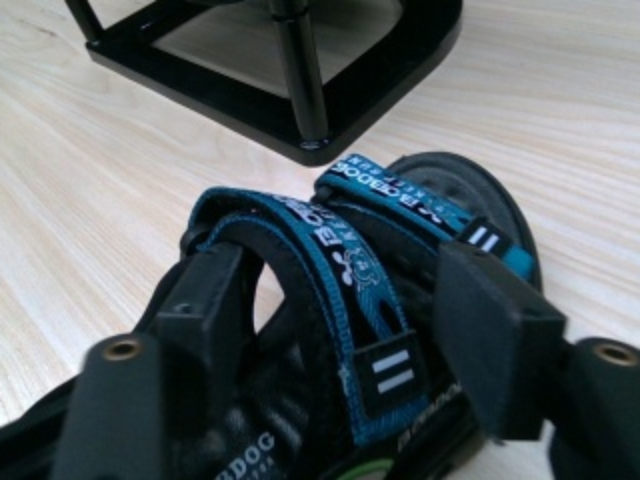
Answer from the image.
**Question:** What's the depth of the spot at pixel (633,325) in this frame, in inches?
**Answer:** Approximately 6.1 inches

**Question:** Let me know whether the spot at pixel (547,395) is farther from the camera than 3.8 inches.
**Answer:** No

**Question:** Is it the case that the spot at pixel (131,217) is closer to the camera than the spot at pixel (413,277)?
**Answer:** No

